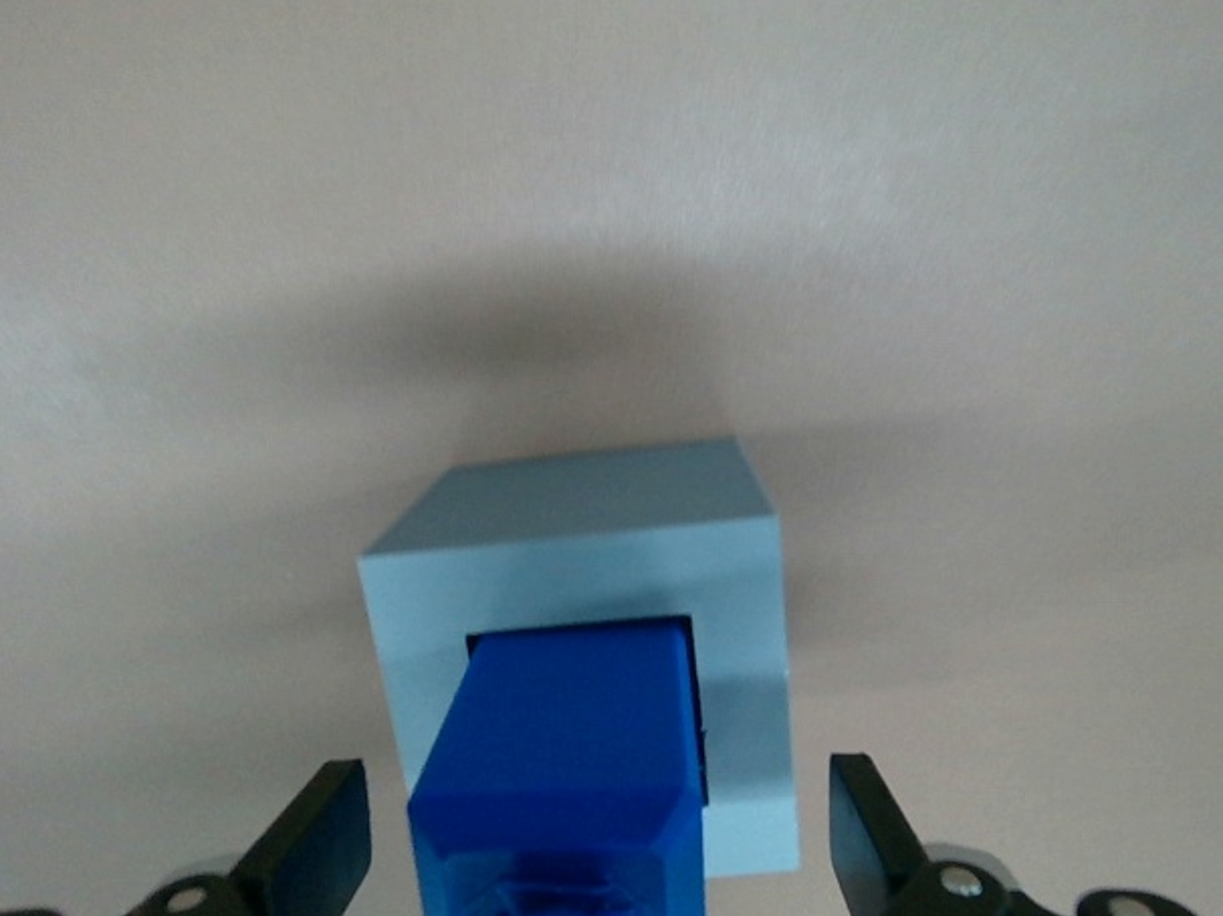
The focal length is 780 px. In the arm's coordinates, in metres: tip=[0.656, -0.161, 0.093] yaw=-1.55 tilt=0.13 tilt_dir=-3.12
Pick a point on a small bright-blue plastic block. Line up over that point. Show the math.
Small bright-blue plastic block: at (558, 799)
Spot straight below the gripper: (606, 750)
Error right in the picture ~ -0.005 m
Error up in the picture ~ 0.013 m, ignoring height (the point only appears below the landing spot because of the viewpoint)
Picture right, in the arm's axes = (cos(yaw), sin(yaw)) = (cos(-1.55), sin(-1.55)) = (0.021, -1.000)
Picture up, in the arm's axes = (-sin(yaw), cos(yaw)) = (1.000, 0.021)
Move = error right * picture right + error up * picture up = -0.005 * (0.021, -1.000) + 0.013 * (1.000, 0.021) = (0.013, 0.005) m
Target = tip + move = (0.656, -0.161) + (0.013, 0.005) = (0.669, -0.156) m
Length of the move = sqrt(0.013**2 + 0.005**2) = 0.014 m
Lined up already (within 0.02 m)? 0.014 < 0.02, so yes
